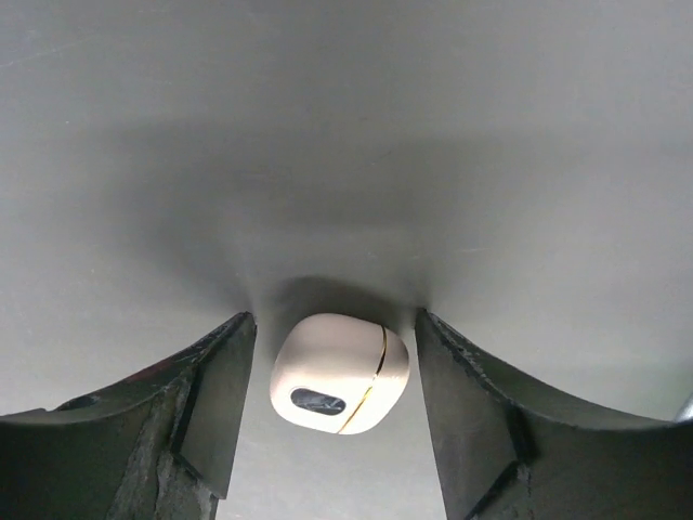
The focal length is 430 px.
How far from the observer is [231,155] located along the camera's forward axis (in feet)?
0.365

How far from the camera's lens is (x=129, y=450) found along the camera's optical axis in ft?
0.197

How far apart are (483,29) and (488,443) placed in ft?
0.272

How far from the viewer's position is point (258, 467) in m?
0.235

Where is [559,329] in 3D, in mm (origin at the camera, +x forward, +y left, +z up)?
(147, -74, -23)

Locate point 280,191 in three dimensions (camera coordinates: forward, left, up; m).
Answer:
(0.118, 0.018, 0.020)

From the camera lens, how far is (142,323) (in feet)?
0.522

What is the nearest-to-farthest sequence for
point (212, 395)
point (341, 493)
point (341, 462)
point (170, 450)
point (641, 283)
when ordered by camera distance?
1. point (170, 450)
2. point (212, 395)
3. point (641, 283)
4. point (341, 462)
5. point (341, 493)

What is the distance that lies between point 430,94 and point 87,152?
91mm

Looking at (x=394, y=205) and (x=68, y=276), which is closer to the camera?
(x=394, y=205)

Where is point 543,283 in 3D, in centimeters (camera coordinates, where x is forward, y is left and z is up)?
(13.4, -6.2, -0.6)

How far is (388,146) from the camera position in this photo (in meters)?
0.107

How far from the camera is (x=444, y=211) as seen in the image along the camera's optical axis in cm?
11.9

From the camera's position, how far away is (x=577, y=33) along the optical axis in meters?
0.088

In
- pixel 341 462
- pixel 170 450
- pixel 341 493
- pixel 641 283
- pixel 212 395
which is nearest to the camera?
pixel 170 450

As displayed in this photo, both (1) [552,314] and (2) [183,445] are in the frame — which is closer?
(2) [183,445]

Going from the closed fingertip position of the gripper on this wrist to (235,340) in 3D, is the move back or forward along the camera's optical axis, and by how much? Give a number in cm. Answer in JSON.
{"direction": "back", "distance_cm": 2.9}

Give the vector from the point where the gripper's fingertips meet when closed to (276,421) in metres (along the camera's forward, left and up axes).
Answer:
(0.052, 0.029, -0.055)

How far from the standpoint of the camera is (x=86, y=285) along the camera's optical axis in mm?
147

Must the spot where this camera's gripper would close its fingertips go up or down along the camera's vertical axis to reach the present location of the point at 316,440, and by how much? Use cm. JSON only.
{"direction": "down", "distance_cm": 6.8}

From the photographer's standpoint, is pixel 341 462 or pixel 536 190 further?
pixel 341 462

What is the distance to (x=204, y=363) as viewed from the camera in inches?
3.78

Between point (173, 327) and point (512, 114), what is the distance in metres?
0.134

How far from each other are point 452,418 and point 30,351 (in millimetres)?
174

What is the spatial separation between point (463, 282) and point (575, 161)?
0.047 metres

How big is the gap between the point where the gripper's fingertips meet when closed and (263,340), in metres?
0.032
